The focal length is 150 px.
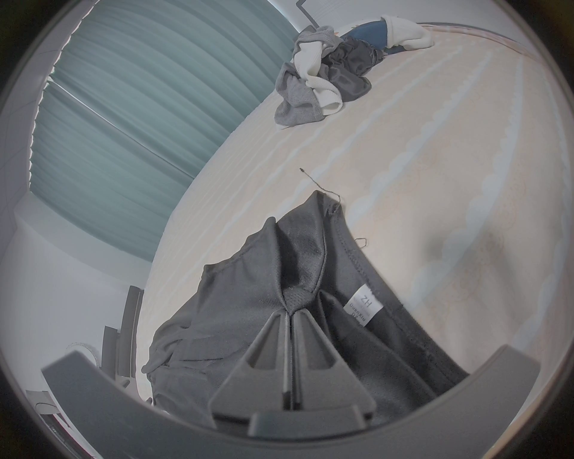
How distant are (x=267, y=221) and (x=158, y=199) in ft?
6.24

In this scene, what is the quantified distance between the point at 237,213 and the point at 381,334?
0.25 meters

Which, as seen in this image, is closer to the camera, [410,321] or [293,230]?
[410,321]

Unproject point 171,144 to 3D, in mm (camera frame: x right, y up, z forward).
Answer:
(-1072, 793, 1128)

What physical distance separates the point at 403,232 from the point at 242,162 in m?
0.40

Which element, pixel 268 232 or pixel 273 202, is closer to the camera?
pixel 268 232

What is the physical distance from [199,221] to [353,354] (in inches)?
17.64

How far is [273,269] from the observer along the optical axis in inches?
4.98

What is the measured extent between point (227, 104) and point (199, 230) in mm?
1331

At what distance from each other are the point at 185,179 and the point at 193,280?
5.067ft

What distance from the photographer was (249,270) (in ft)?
0.51

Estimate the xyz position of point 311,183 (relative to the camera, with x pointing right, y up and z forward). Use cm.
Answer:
(2.9, 5.3, 17.4)

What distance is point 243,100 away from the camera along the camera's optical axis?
109.1 cm

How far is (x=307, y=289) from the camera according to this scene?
0.10 metres

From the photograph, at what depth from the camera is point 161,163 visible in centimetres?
119.4

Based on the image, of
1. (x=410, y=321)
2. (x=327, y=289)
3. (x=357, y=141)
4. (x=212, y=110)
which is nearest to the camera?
(x=410, y=321)

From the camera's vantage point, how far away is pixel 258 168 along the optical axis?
291 mm

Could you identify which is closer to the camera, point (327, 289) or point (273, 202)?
point (327, 289)

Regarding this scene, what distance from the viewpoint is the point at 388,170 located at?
0.12 meters

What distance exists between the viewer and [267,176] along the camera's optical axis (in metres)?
0.25

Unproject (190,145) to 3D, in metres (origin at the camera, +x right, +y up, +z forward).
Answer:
(-0.903, 0.788, 1.200)

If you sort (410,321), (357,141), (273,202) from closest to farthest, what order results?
(410,321)
(357,141)
(273,202)

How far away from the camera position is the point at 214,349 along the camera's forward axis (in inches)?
5.44
